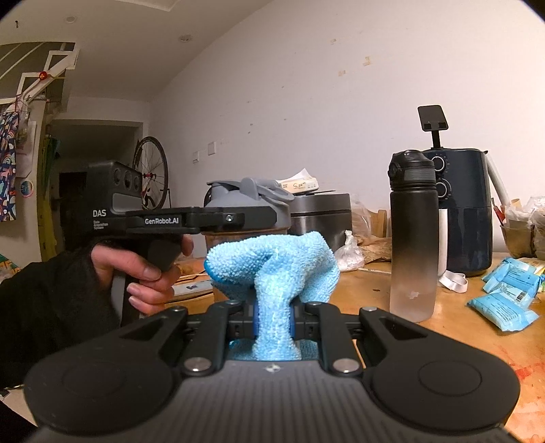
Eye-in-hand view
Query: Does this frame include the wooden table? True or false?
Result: True
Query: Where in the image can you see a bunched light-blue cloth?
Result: <272, 269>
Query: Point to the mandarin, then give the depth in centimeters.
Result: This image doesn't seem to have a mandarin in it.
